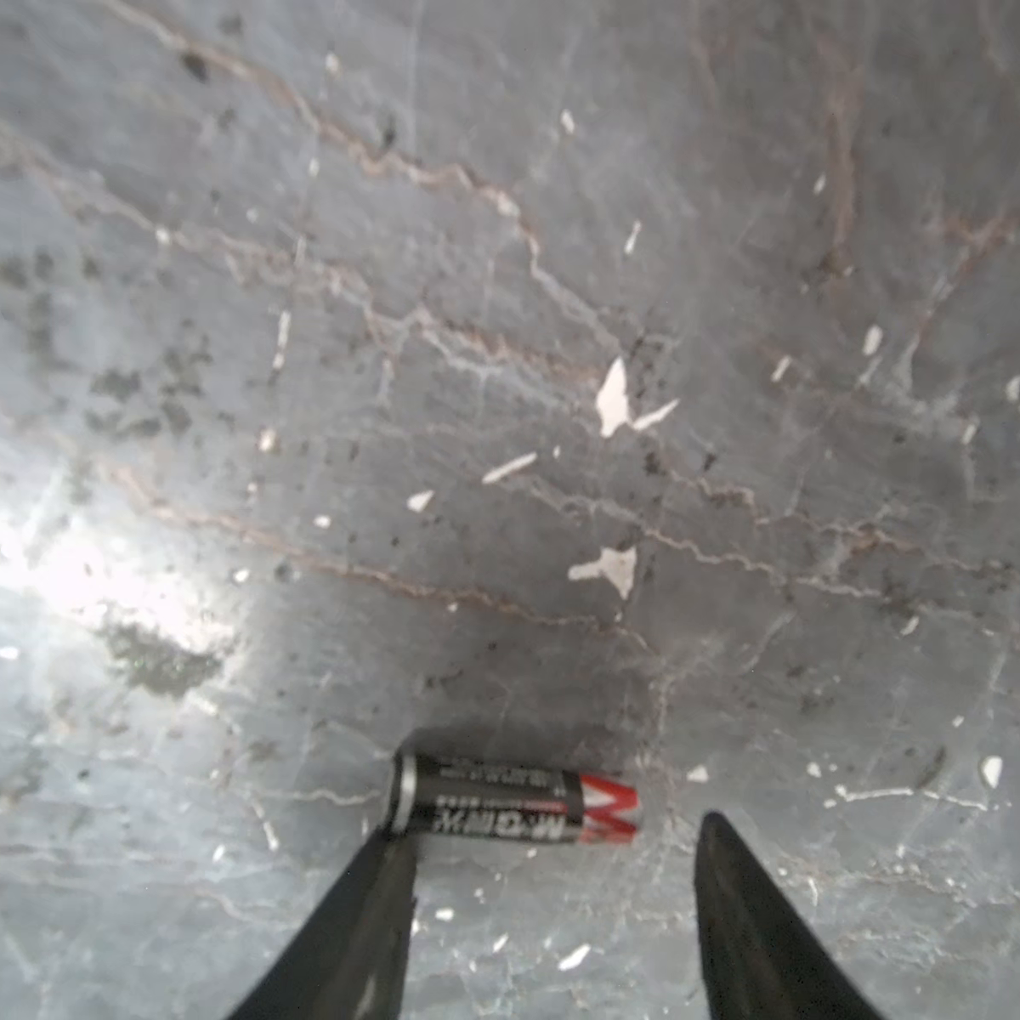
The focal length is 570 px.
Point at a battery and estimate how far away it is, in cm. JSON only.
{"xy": [448, 795], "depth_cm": 9.0}
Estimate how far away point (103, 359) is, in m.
0.065
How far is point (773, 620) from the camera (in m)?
0.102
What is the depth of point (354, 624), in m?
0.082
